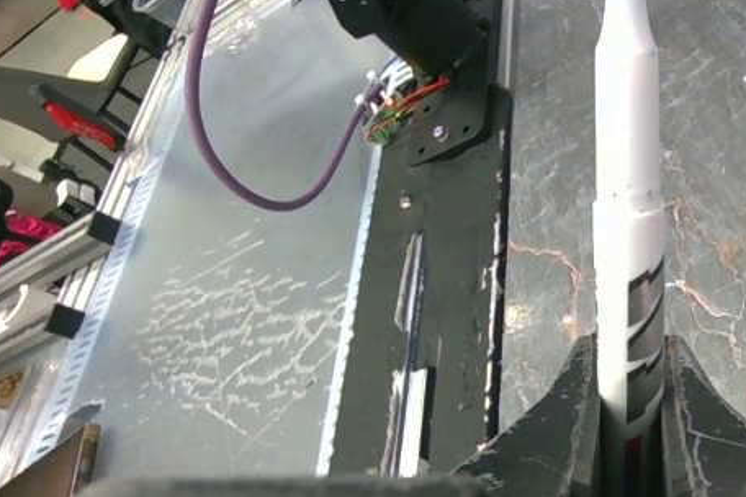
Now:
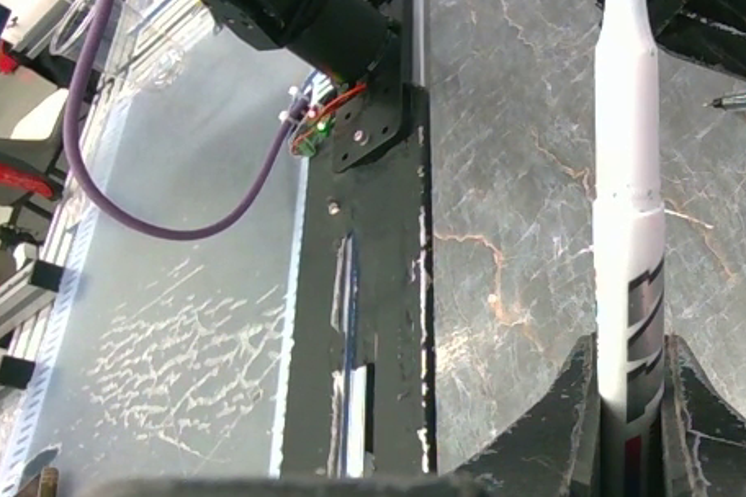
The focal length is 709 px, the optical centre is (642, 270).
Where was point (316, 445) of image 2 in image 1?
[369, 444]
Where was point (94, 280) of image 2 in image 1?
[149, 239]
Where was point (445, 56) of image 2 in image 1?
[533, 60]
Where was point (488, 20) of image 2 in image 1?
[581, 29]
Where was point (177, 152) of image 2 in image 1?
[245, 121]
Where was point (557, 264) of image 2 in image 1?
hidden
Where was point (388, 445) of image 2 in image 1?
[444, 455]
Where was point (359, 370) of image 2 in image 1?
[419, 372]
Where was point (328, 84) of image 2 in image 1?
[407, 72]
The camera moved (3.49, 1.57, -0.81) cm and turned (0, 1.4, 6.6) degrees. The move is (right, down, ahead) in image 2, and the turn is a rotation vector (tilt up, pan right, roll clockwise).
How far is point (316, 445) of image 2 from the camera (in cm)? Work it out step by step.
In image 1: (369, 444)
Lens distortion: small
Corrected for the turn = (369, 444) rotated by (0, -1.4, -6.6) degrees = (371, 477)
Parallax in x = 371 − 316 = 55 px
Pixels from centre = 371 − 642 = -271 px
Depth = (focal length × move right − pixels from centre × move ahead) ÷ parallax = (709 × 3.49 − (-271) × (-0.81)) ÷ 55 = (2474.41 − 219.51) ÷ 55 = 2254.9 ÷ 55 = 41.0 cm
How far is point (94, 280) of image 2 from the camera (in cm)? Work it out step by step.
In image 1: (149, 239)
Lens distortion: too large to triangulate
Depth by eye ≈ 67.1 cm
